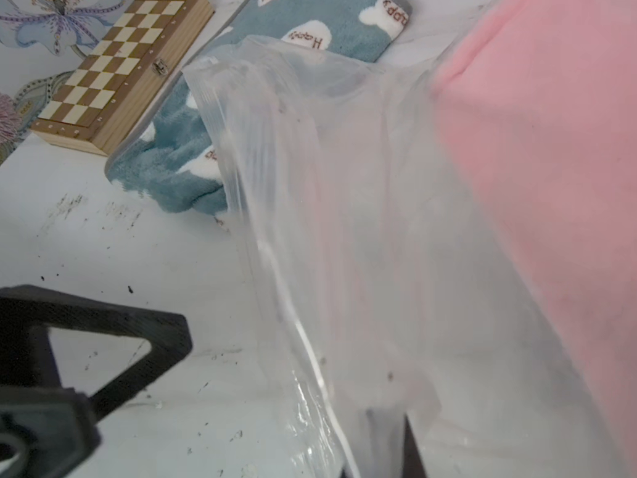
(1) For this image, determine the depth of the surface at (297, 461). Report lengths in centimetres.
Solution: 28.5
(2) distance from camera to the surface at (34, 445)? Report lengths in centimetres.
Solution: 11.1
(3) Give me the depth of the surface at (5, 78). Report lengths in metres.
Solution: 0.625
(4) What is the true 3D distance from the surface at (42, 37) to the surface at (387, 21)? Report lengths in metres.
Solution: 0.517
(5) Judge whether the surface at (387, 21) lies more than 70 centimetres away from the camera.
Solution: No
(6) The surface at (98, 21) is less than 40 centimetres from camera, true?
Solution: No
